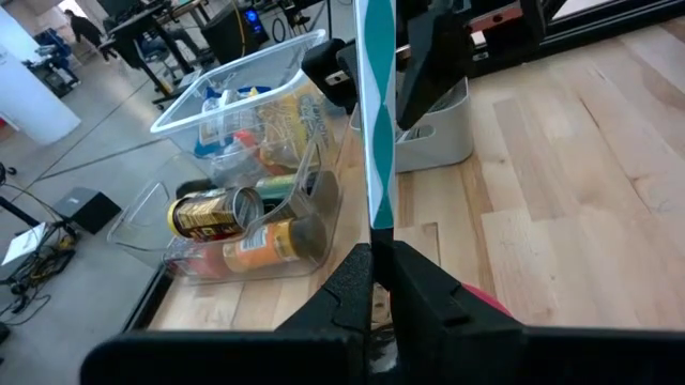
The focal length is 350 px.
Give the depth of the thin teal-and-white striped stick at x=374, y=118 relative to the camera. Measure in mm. About 91 millimetres from the camera.
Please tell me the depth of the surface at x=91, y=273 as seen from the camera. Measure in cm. Roughly 231.4 centimetres from the viewpoint.
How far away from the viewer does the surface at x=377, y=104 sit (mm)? Somewhere near 91 millimetres.
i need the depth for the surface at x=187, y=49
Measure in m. That's 4.315 metres.
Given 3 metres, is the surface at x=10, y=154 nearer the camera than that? No.
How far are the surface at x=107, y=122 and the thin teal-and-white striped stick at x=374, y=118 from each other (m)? Straight line: 5.587 metres.
